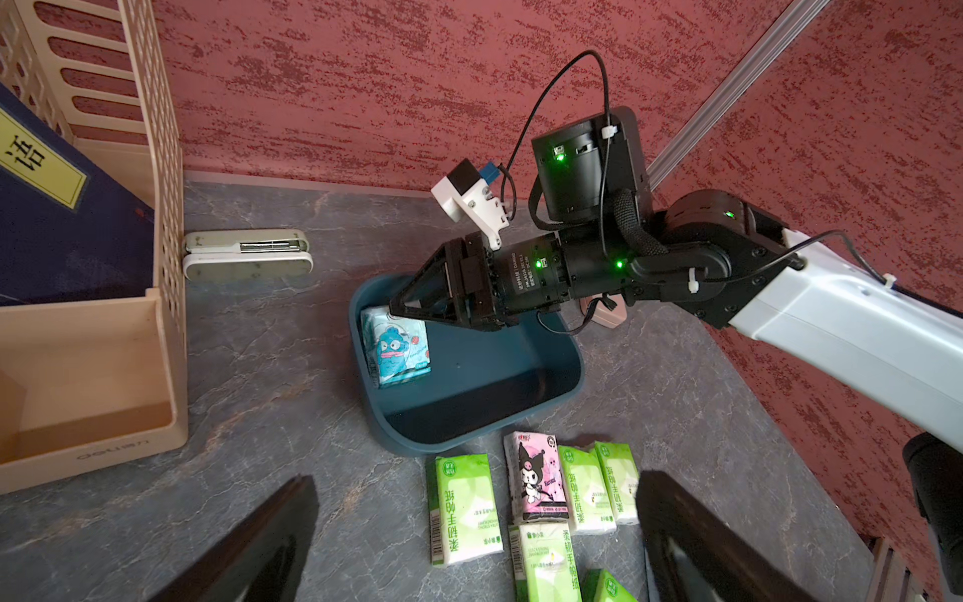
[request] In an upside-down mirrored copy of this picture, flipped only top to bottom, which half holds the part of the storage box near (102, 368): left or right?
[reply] Left
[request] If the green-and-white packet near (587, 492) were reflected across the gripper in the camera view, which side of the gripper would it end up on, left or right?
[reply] Left
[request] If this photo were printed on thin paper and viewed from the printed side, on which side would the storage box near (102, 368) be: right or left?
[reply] Left
